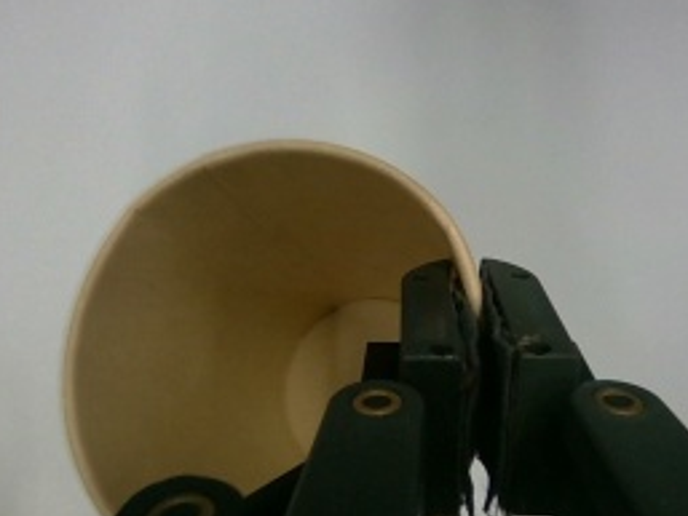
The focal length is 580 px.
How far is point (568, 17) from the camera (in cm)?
20.5
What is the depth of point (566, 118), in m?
0.19
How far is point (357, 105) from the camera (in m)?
0.20
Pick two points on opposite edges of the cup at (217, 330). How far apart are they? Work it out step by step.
Physical span ≈ 6.4 cm
Endpoints: (75, 455), (398, 174)
Span in the image = sqrt((398 - 75)^2 + (455 - 174)^2) = 428 px
